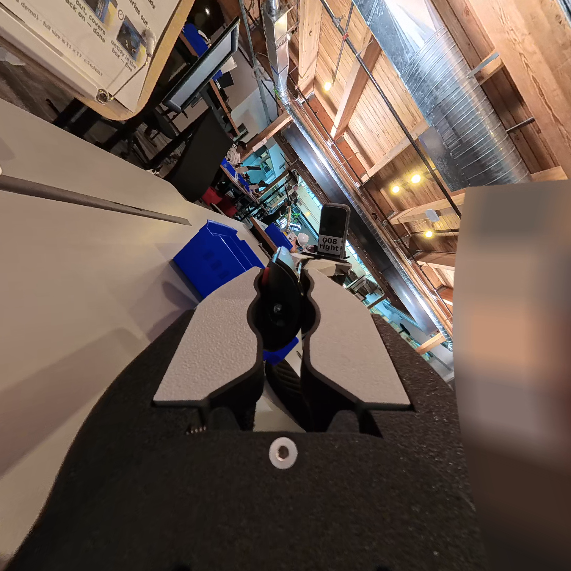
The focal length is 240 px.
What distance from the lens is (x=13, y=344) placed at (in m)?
0.170

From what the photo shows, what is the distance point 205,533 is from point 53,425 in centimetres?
19.5

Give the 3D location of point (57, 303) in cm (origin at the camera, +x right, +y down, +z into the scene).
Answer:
(-20.5, 1.6, 21.5)

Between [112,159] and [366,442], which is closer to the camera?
[366,442]

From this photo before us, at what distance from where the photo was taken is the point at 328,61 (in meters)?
4.487

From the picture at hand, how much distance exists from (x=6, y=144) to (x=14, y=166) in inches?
1.44

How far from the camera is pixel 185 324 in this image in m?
0.087

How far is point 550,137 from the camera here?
1.786 m

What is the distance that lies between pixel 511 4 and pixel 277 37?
11.933 ft

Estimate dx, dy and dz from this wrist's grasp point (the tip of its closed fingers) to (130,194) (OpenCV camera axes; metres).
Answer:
(-0.307, -0.172, 0.331)

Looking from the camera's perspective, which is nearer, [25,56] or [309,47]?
[25,56]

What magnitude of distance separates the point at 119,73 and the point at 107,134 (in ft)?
10.462

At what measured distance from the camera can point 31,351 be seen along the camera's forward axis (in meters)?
0.176

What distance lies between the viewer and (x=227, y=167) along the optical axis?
14.201 ft

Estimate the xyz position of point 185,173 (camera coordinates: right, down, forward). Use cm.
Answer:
(-53.4, -59.6, 127.4)

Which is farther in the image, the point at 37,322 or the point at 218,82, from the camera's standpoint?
the point at 218,82

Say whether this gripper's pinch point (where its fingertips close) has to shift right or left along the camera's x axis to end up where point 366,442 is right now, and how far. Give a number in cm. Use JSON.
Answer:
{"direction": "right", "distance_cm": 1.8}

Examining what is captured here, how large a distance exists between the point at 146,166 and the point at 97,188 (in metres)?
3.122

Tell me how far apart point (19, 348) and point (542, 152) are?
390.7cm

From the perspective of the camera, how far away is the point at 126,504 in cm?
4.2

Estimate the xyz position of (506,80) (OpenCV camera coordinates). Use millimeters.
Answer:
(2138, -1980, 2314)

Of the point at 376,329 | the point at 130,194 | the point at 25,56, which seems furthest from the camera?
the point at 130,194

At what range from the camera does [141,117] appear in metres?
0.803

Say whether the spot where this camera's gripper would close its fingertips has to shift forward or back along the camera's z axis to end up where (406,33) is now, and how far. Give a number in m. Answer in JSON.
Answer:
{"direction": "forward", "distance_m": 1.759}

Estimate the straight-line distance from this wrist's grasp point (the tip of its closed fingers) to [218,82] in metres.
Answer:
2.640

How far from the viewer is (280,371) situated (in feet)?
1.686

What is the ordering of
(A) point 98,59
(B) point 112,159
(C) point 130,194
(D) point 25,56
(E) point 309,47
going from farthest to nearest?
(E) point 309,47, (B) point 112,159, (C) point 130,194, (A) point 98,59, (D) point 25,56
